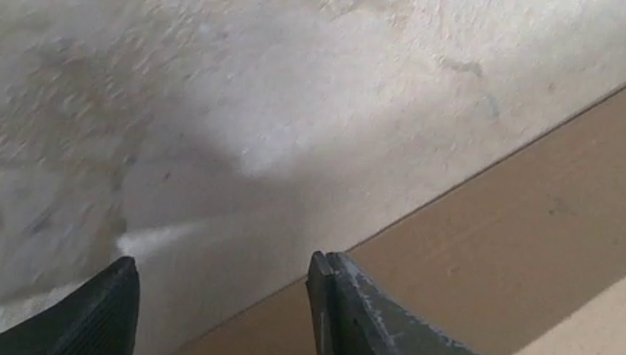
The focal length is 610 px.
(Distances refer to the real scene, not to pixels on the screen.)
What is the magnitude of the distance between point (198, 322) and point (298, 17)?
87 mm

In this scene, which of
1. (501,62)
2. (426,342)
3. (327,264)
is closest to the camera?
(426,342)

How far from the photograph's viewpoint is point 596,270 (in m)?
0.157

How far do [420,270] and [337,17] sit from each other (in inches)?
2.84

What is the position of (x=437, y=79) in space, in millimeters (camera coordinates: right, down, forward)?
(36, -29, 183)

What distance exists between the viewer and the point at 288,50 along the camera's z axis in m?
0.155

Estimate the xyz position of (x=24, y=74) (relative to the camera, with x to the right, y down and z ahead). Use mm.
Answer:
(-62, -22, 125)

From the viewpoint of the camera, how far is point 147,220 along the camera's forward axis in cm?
15.2

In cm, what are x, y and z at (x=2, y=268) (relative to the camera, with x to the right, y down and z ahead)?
(-7.3, 2.1, 13.7)

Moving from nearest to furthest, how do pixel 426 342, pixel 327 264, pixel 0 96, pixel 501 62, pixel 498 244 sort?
pixel 426 342 → pixel 0 96 → pixel 327 264 → pixel 498 244 → pixel 501 62

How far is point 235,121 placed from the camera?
0.506ft

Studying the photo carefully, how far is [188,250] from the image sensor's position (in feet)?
0.527

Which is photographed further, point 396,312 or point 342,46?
point 342,46

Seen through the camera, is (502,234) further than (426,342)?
Yes

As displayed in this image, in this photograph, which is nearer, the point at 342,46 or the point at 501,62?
the point at 342,46

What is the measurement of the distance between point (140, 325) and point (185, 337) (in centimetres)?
1.5

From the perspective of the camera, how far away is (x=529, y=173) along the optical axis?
0.651 ft

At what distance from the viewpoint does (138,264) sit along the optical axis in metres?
0.154

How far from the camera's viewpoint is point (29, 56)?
125 mm

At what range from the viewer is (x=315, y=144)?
6.66 inches

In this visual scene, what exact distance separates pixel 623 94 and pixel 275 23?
0.140 meters

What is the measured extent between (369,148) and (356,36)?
3.4 centimetres
